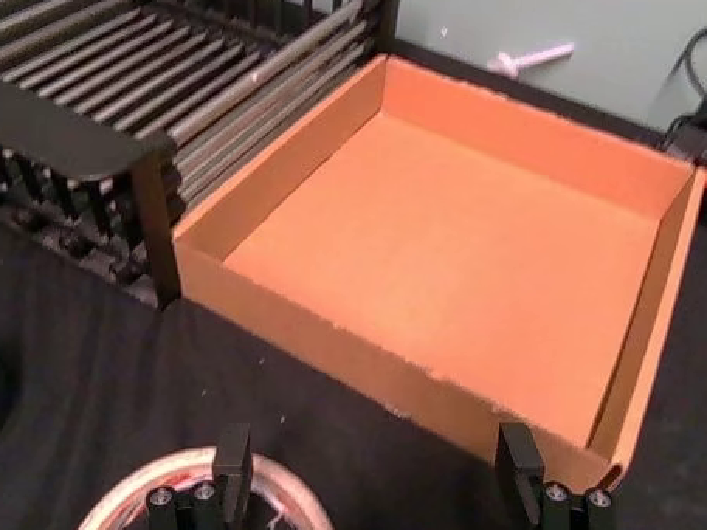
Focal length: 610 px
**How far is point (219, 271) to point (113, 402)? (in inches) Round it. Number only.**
3

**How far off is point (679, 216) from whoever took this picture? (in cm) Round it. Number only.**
31

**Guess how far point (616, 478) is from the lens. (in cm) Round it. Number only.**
21

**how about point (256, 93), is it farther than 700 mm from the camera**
no

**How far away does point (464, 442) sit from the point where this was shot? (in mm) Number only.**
244

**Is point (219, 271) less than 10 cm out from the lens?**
no

